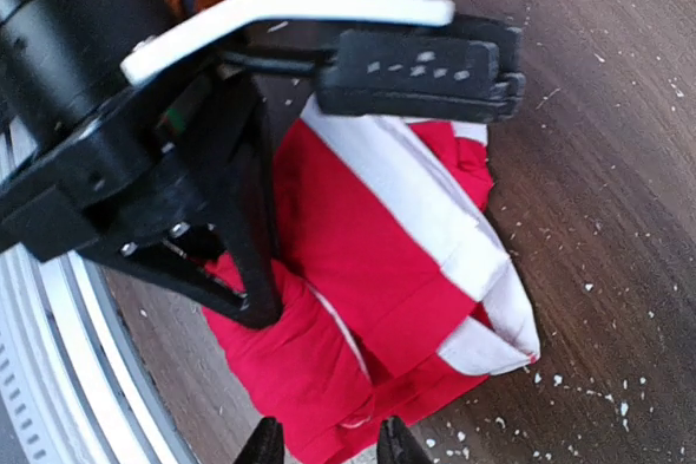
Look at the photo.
gripper pushed 1.2 in where it points... still short of the red fabric at (346, 246)?
Answer: Yes
Horizontal and vertical move so the jaws point at the red fabric at (346, 246) in inches?
Answer: Right 0.3 in and up 0.7 in
